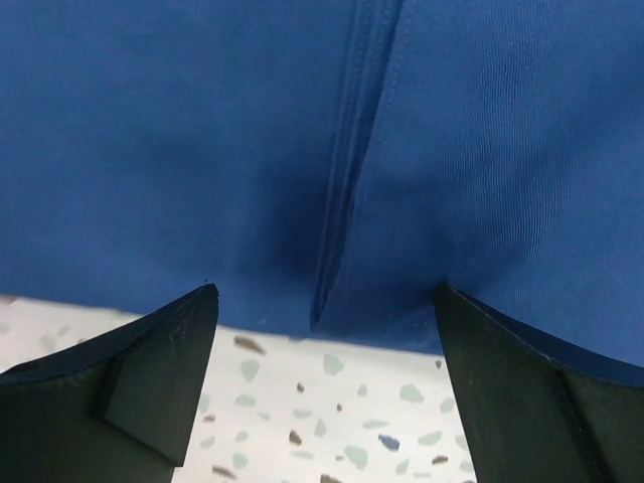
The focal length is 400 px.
Q1. how about point 109,405, is it farther than 110 mm from the camera
(yes/no)
A1. no

Q2. How far into the scene is point 506,423, counting from the camera?
A2. about 92 mm

Q3. What's the depth of point 417,329 in this frame?
A3. about 179 mm

Q4. Need depth of point 259,428 from the camera.
A4. about 238 mm

Q5. Tell me the distance from the camera to point 504,108.
A5. about 126 mm

Q6. Which has the larger depth value, point 172,408 or point 466,144?
A6. point 466,144

